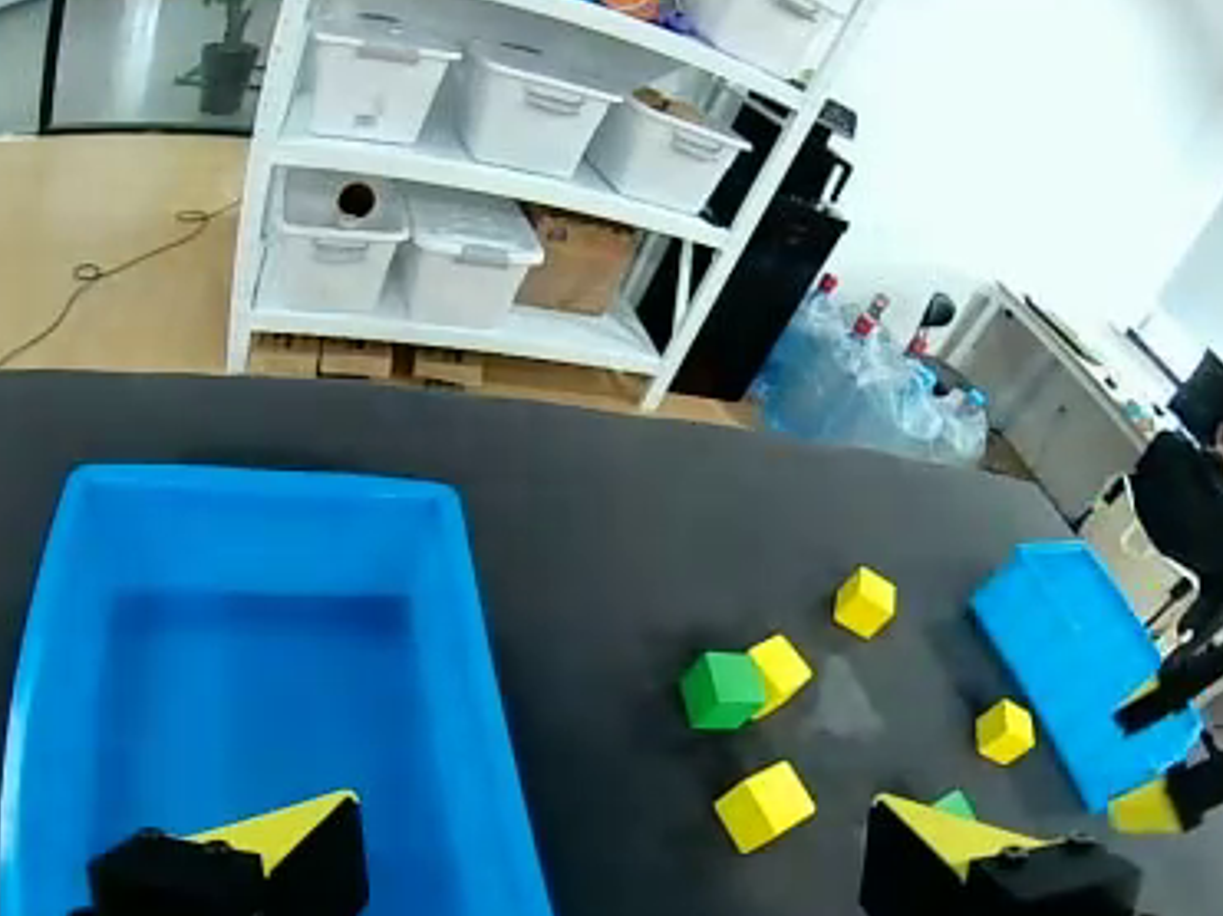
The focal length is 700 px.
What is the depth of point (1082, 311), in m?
2.582
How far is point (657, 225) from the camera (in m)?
1.476
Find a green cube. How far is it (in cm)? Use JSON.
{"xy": [723, 687], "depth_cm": 33.8}
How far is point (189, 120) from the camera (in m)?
1.907
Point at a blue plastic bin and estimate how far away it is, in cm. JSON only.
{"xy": [255, 644], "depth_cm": 28.0}
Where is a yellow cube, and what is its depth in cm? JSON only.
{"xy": [766, 802], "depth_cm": 30.2}
